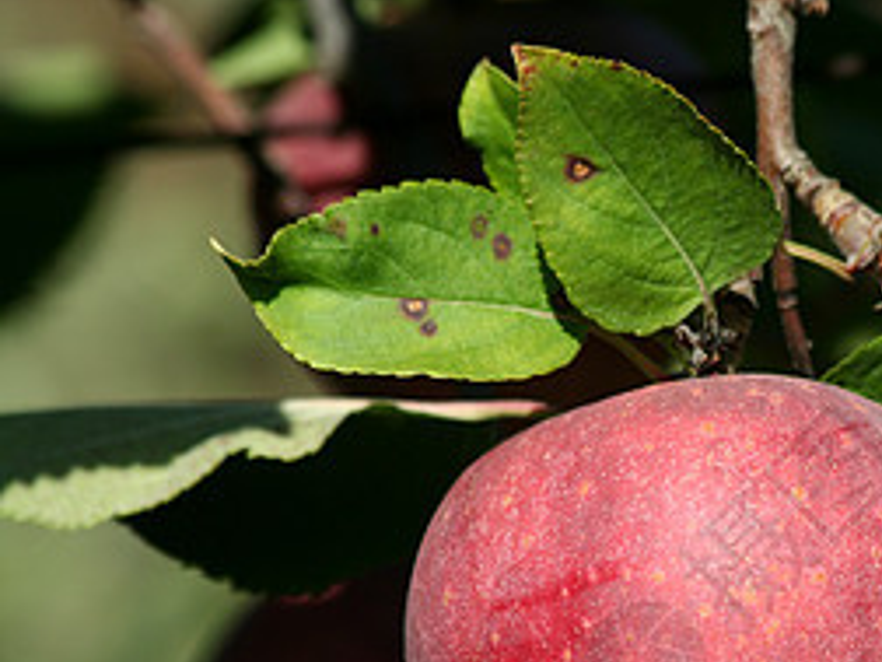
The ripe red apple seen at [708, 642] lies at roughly 0.38m from the camera.
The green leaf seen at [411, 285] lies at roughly 0.41m from the camera.
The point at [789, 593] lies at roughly 0.38m from the camera.
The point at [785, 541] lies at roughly 0.39m from the camera.
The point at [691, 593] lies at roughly 0.38m from the camera.
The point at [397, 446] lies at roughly 0.45m from the camera.
